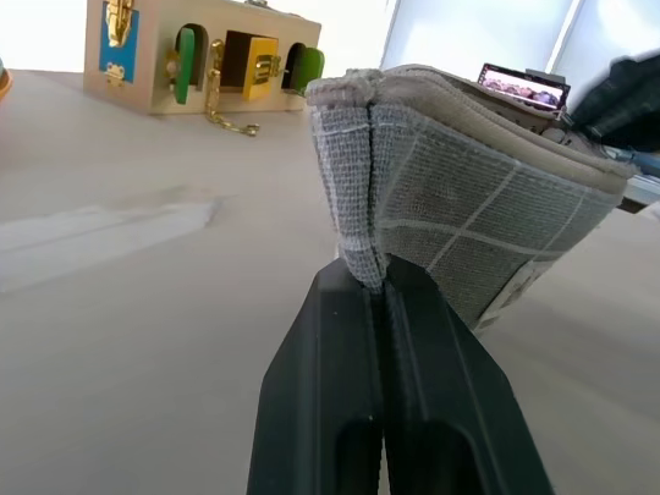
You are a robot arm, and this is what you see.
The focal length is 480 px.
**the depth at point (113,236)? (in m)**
0.27 meters.

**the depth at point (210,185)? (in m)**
0.37 meters.

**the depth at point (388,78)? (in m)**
0.07 meters.

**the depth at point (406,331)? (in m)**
0.07 meters.

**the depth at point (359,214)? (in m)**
0.08 meters.

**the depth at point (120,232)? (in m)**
0.27 meters.

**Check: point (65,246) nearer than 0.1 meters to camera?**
nope

